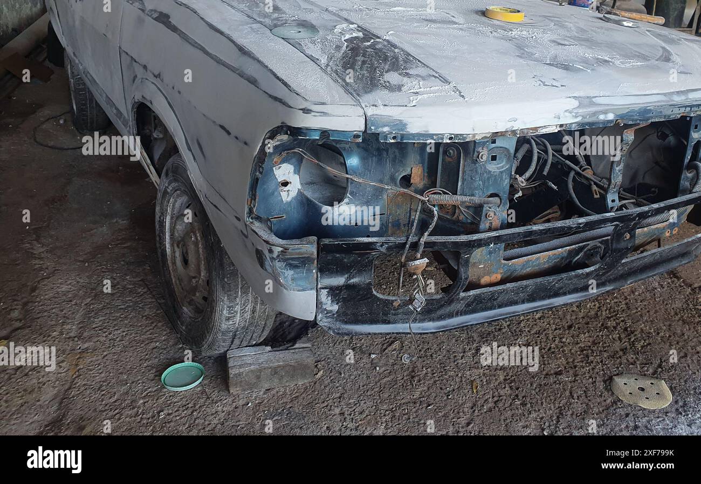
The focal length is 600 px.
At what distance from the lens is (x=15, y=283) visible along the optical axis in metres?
2.98

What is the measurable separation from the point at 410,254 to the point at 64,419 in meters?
1.55

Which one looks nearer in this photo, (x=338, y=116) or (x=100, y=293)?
(x=338, y=116)

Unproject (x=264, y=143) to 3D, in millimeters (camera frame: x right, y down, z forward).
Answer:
(-245, -279, 1718)

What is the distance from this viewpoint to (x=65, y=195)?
12.8 feet

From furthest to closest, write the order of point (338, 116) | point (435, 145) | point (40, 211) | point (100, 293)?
point (40, 211), point (100, 293), point (435, 145), point (338, 116)

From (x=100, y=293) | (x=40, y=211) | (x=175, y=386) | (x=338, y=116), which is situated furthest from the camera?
(x=40, y=211)

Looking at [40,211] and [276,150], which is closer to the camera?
[276,150]

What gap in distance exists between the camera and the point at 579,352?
2711 millimetres

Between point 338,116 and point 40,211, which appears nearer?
point 338,116

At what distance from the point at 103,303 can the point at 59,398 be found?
62 centimetres

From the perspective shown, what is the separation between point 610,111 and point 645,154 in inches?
34.6

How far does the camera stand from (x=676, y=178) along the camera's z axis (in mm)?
2453

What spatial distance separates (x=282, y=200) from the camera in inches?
74.0

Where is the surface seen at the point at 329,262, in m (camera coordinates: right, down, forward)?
(-0.06, 0.06, 1.84)

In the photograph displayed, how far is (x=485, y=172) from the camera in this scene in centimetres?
195

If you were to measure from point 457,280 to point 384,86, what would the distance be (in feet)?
2.23

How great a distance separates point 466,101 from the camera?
1735 millimetres

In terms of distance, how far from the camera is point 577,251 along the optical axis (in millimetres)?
2242

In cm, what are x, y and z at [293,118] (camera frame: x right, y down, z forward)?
(-15, -33, 164)

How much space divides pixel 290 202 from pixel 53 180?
2.87m
